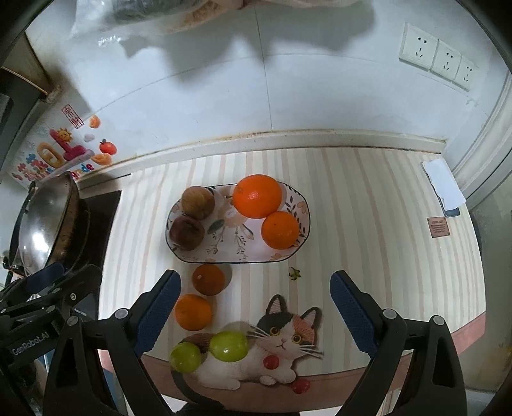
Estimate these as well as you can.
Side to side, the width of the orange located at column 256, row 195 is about 3 in.
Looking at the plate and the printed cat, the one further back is the plate.
